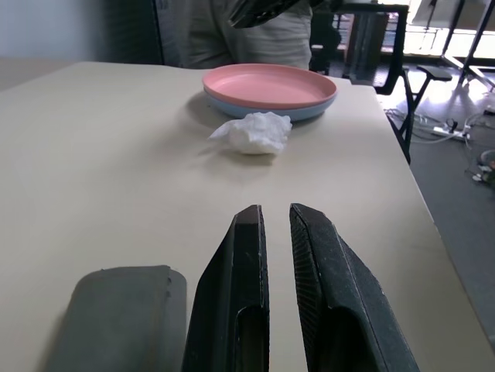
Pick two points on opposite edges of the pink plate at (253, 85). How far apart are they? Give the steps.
Physical size ≈ 18.8 cm
Opposite edges: (203, 83), (336, 90)
Apparent size = √((336 − 203)² + (90 − 83)²) = 133 px
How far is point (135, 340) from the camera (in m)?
0.133
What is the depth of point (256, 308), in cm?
5.8
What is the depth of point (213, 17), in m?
0.808
